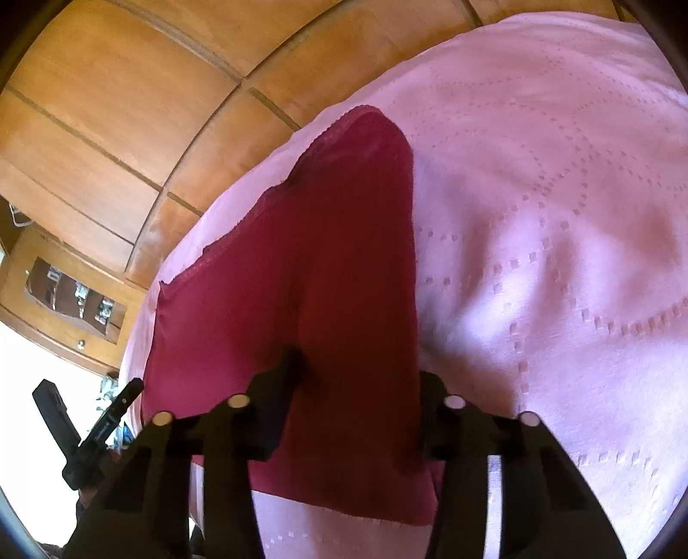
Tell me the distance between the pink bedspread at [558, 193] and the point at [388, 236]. 0.097 metres
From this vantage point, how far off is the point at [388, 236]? 0.129 metres
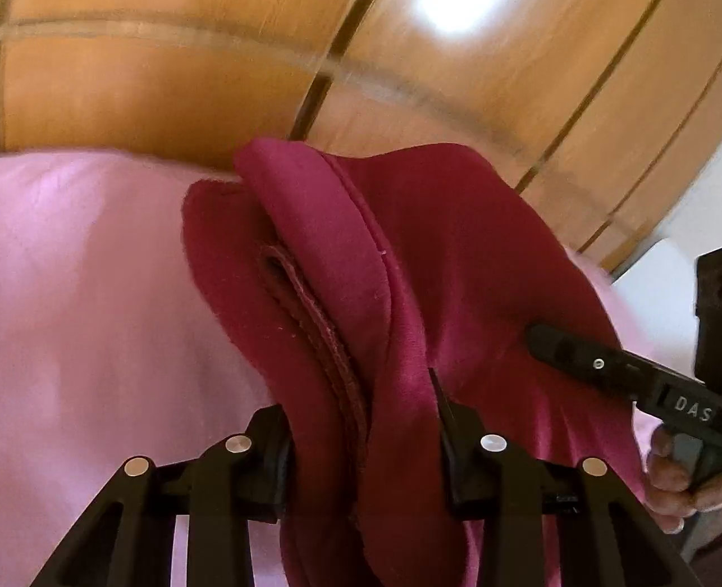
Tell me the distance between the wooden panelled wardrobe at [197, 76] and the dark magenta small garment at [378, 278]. 0.310 metres
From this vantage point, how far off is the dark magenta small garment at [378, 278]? 0.126 metres
